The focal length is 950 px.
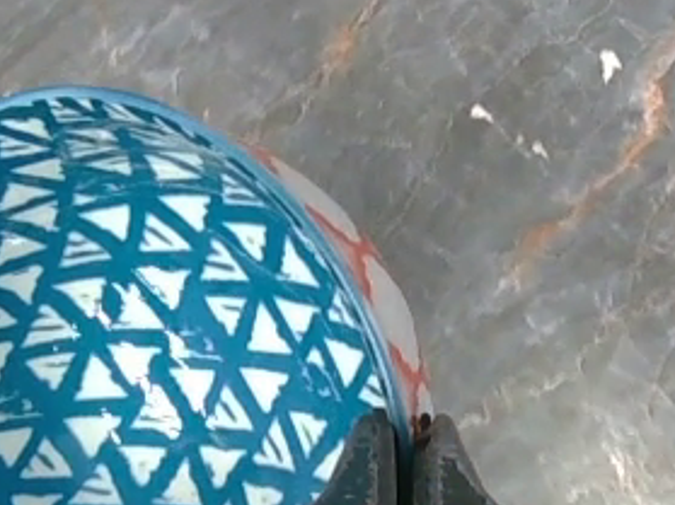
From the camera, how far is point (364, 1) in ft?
1.15

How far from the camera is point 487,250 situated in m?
0.33

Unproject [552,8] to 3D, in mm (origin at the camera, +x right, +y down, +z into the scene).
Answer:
(76, -86, 336)

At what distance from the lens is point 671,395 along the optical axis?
30.6 cm

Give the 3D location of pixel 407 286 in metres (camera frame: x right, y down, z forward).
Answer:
(0.025, 0.012, 0.330)

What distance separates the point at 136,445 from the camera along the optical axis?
0.19m

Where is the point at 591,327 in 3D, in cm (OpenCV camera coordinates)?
(8.7, 2.5, 31.5)

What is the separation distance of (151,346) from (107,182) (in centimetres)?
3.6

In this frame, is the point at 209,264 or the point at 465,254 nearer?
the point at 209,264

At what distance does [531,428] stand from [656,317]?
5.7 cm

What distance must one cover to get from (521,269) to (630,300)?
38 mm

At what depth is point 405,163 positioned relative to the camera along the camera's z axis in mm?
337

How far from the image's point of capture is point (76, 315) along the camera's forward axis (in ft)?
0.63

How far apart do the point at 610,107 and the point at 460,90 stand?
5.3 cm

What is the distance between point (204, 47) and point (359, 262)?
22.9 cm

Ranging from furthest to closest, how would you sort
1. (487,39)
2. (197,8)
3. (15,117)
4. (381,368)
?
(197,8) → (487,39) → (15,117) → (381,368)

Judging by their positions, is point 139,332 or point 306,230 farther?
point 139,332

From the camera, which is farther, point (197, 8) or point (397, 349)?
point (197, 8)

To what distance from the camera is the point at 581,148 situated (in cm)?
32.5

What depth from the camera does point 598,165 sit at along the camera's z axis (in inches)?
12.73

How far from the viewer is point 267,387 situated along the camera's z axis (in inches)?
7.47

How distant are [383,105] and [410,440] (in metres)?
0.23

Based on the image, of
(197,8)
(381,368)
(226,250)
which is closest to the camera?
(381,368)
